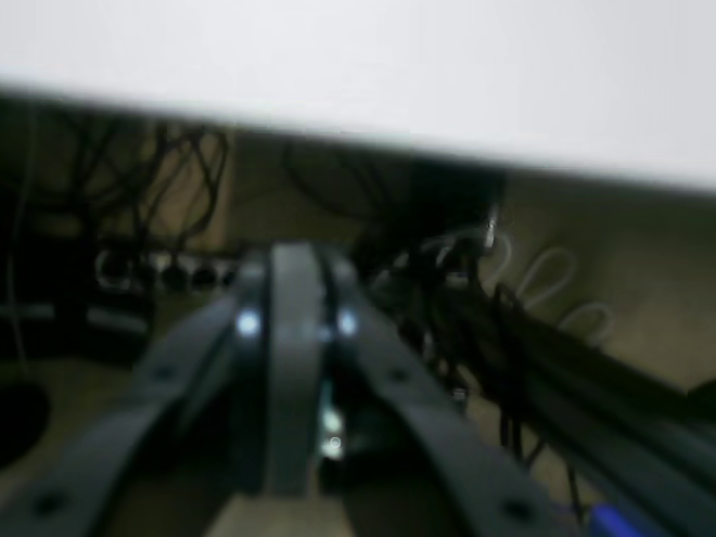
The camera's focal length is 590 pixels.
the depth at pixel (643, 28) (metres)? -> 0.140 metres
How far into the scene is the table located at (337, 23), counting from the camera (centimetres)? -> 13.3 centimetres
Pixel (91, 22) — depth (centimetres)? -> 12.6 centimetres
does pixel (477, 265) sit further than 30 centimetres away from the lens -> Yes
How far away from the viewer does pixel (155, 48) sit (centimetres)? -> 12.9 centimetres
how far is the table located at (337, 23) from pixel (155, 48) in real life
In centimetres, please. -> 4.0 centimetres
